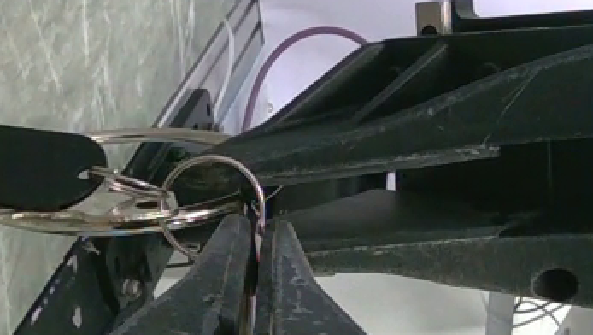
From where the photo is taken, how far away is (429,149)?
0.159m

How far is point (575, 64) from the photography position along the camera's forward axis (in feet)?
0.505

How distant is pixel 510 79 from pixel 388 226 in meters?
0.042

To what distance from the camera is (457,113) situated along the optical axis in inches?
6.27

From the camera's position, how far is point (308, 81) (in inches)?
30.05

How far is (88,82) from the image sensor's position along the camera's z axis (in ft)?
1.336

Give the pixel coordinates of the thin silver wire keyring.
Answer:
[219,159]

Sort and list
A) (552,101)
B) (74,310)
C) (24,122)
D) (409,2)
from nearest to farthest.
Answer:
(552,101), (24,122), (74,310), (409,2)

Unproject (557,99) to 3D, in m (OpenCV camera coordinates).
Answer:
(0.055, -0.014, 0.155)

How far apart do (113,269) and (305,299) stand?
0.345m

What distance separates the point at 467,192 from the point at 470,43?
40 mm

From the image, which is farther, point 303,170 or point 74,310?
point 74,310

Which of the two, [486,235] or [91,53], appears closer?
[486,235]

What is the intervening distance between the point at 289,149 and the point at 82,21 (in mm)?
273

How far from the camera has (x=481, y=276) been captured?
0.544 ft

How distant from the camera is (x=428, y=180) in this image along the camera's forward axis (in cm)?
18.4

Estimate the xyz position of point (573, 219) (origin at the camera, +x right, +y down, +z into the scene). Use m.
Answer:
(0.061, 0.011, 0.164)

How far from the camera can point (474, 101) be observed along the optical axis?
0.521 feet
